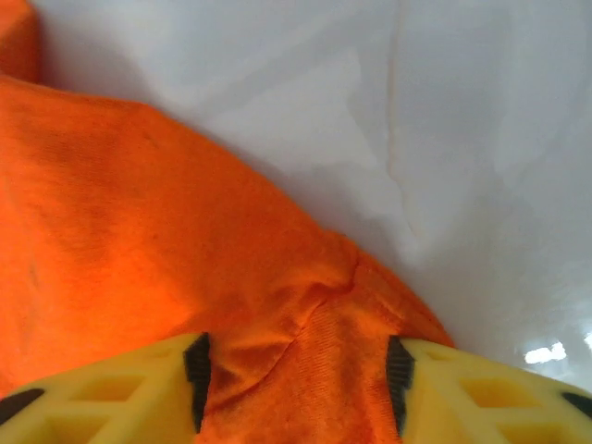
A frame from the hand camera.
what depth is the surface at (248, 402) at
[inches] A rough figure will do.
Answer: Depth: 4 inches.
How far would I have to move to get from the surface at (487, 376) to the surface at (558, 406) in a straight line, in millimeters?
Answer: Roughly 12 millimeters.
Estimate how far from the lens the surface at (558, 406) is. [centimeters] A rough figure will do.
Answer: Approximately 6 centimeters.
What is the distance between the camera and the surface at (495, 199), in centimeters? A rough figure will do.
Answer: Looks like 8 centimeters.
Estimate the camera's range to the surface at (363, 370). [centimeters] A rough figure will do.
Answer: Looks like 9 centimeters.
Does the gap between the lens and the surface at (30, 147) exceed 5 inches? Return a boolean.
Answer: False
